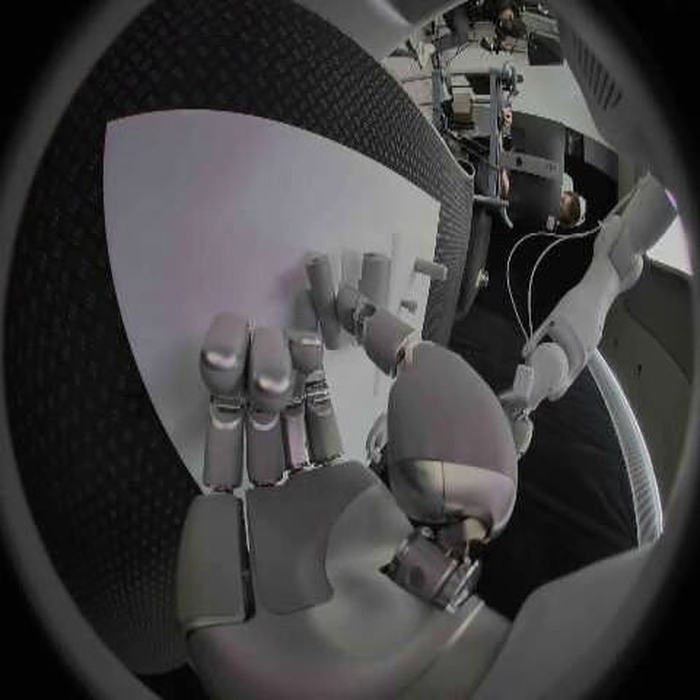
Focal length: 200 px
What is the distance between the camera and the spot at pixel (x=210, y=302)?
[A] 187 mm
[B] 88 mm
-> B
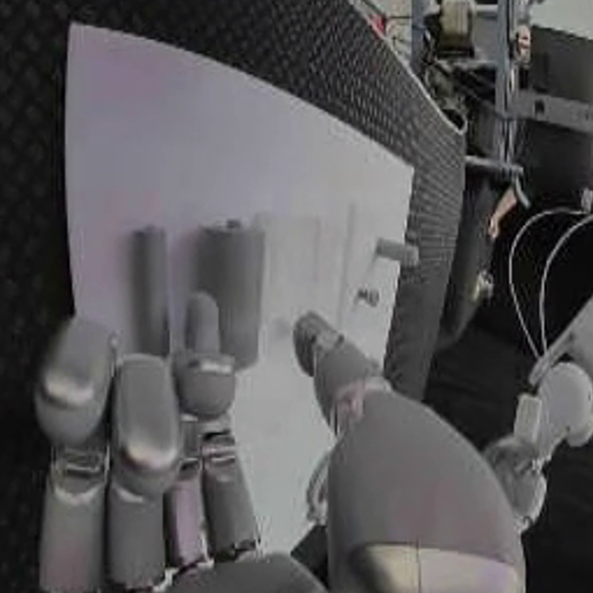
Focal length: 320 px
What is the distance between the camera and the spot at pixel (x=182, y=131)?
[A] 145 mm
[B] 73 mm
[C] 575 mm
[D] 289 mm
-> A
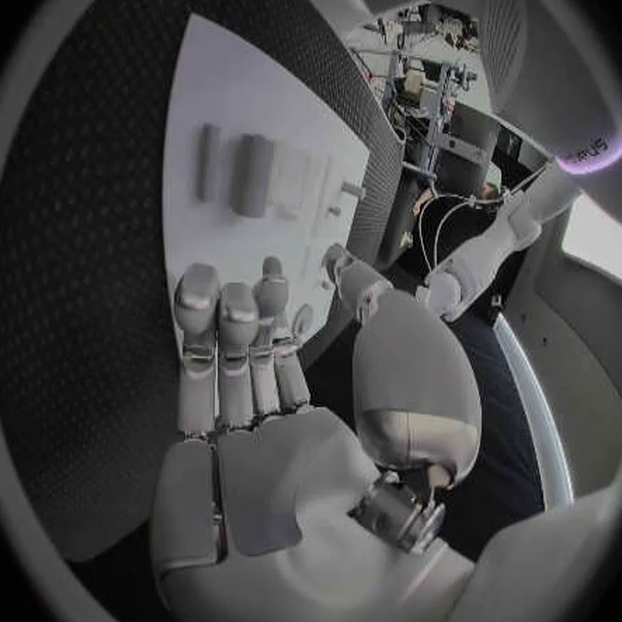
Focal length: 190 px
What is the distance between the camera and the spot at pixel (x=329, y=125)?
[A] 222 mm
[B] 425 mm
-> A
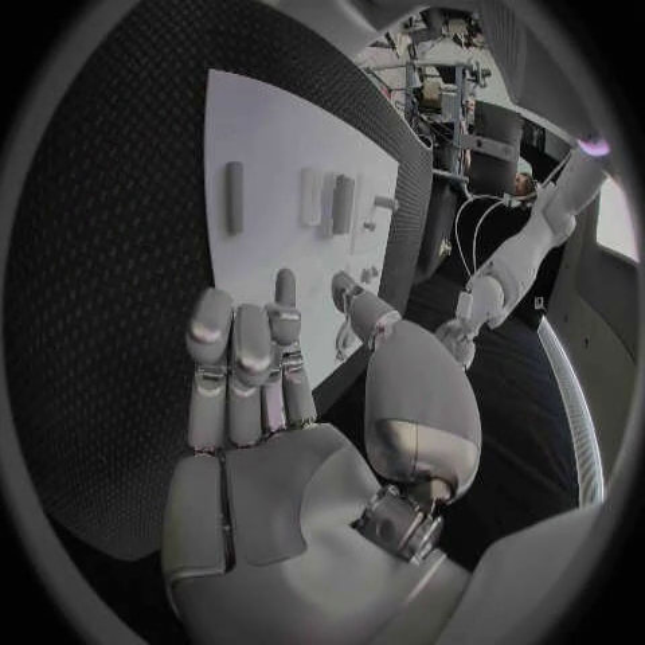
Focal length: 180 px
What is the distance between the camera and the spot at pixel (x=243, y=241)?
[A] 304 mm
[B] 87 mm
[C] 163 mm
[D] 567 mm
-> C
